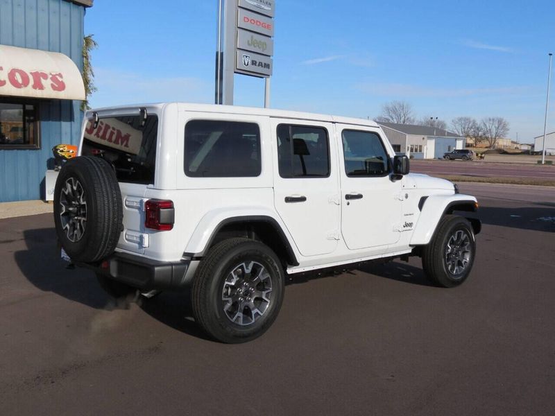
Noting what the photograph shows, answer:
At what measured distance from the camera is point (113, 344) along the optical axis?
4625mm

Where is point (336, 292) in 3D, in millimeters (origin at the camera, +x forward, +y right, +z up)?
(6355, 678, -971)

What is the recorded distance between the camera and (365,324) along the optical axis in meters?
5.25

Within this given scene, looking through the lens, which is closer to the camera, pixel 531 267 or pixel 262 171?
pixel 262 171

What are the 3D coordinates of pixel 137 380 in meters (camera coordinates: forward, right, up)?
(3.93, -0.99, -1.22)

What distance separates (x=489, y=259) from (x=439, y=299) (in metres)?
2.73

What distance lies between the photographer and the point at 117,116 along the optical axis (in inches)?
191

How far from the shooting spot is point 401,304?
593 cm

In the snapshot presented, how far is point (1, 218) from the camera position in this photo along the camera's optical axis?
1091cm

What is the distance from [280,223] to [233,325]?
956 mm

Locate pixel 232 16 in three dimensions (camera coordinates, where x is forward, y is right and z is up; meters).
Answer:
(13.11, -1.05, 4.50)

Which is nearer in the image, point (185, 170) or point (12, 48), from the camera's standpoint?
point (185, 170)

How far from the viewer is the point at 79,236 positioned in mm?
4574

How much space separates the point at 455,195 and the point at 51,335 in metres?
4.58

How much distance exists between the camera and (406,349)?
4609mm

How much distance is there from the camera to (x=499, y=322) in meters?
5.34

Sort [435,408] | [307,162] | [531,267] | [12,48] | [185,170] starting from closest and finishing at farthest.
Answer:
[435,408]
[185,170]
[307,162]
[531,267]
[12,48]

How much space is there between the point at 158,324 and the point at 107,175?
1542mm

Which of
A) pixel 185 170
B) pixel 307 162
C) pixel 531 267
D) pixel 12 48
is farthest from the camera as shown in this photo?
pixel 12 48

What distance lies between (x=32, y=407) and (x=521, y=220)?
39.8 feet

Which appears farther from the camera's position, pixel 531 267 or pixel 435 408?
pixel 531 267

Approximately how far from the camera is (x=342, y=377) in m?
4.05

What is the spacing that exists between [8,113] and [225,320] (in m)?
10.3
